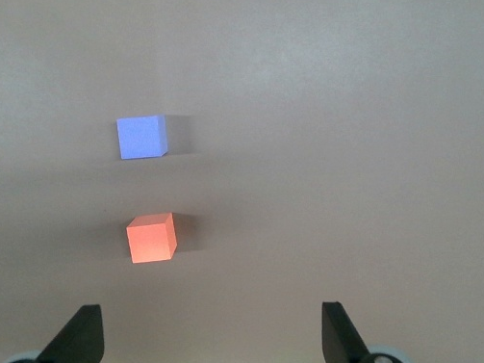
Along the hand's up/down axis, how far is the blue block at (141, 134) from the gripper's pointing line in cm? Jog 7.3 centimetres up.
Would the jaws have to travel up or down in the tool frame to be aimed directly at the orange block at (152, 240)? In the gripper frame, pointing straight at the orange block at (152, 240) requires the gripper to move down.
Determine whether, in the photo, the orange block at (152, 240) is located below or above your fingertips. In the photo, the orange block at (152, 240) is above the fingertips.
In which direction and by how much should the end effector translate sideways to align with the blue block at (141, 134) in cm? Close to 12.5 centimetres to the left.
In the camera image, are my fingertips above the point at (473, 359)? Yes.
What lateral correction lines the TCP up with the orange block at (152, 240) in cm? For the orange block at (152, 240): 11.8 centimetres to the left.
